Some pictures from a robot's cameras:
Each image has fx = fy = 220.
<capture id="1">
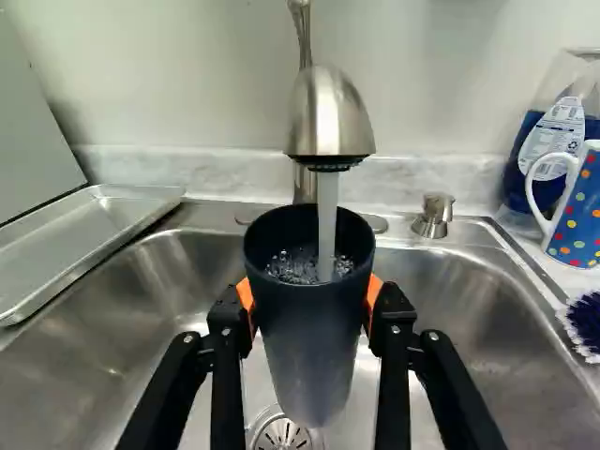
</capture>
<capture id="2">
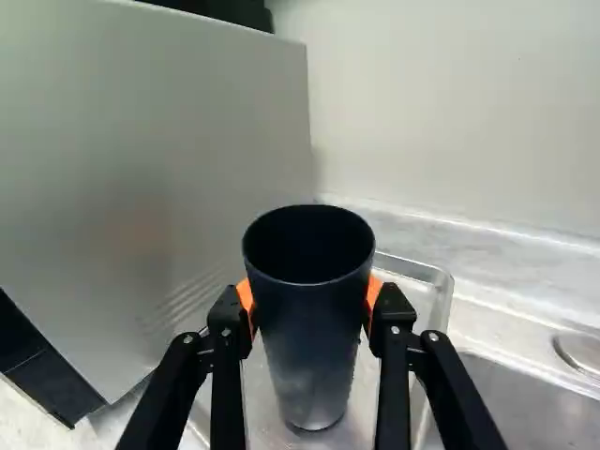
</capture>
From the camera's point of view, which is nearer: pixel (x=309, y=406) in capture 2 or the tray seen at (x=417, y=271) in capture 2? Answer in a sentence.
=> Comparing pixel (x=309, y=406) in capture 2 with the tray seen at (x=417, y=271) in capture 2, the nearer to the camera is pixel (x=309, y=406) in capture 2.
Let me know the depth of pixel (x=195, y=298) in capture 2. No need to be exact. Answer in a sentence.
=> Pixel (x=195, y=298) in capture 2 appears at a camera distance of 24 cm.
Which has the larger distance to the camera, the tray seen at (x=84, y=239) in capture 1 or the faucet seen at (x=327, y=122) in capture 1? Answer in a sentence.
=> Between the tray seen at (x=84, y=239) in capture 1 and the faucet seen at (x=327, y=122) in capture 1, the greater distance from the camera belongs to the tray.
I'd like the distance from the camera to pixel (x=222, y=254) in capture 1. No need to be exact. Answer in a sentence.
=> In camera coordinates, pixel (x=222, y=254) in capture 1 has a depth of 39 cm.
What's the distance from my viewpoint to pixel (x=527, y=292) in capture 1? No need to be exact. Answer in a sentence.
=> Pixel (x=527, y=292) in capture 1 has a depth from the camera of 26 cm.
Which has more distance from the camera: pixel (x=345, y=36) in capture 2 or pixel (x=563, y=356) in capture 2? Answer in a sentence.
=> Of pixel (x=563, y=356) in capture 2 and pixel (x=345, y=36) in capture 2, the more remote from the camera is pixel (x=345, y=36) in capture 2.
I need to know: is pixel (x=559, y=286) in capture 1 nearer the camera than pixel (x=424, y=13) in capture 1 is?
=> yes
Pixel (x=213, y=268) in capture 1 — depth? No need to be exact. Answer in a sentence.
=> The camera sees pixel (x=213, y=268) in capture 1 at a depth of 41 cm.
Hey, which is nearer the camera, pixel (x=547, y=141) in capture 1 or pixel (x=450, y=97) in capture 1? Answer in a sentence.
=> When pixel (x=547, y=141) in capture 1 and pixel (x=450, y=97) in capture 1 are compared by distance to the camera, the closer is pixel (x=547, y=141) in capture 1.
